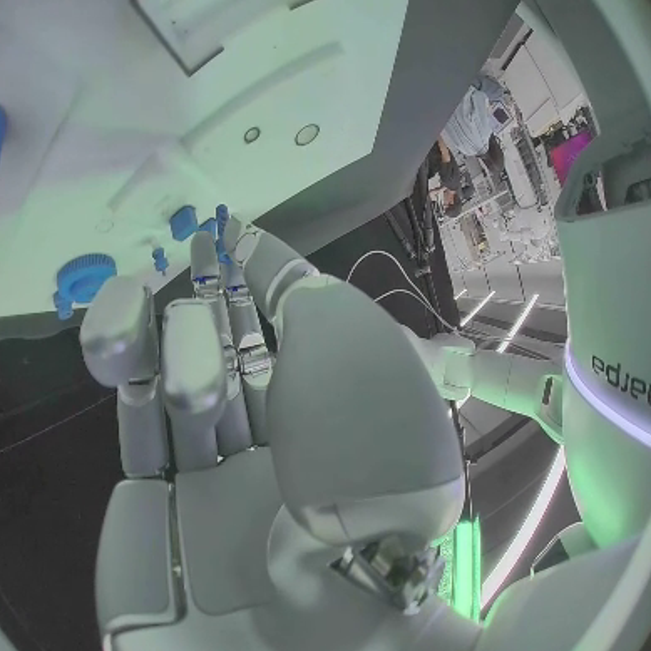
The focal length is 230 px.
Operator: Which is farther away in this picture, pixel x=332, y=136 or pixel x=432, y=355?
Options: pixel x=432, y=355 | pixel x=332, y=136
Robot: pixel x=432, y=355
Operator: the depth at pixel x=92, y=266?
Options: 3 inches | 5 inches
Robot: 5 inches
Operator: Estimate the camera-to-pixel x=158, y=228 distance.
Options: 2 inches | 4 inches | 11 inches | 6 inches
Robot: 6 inches
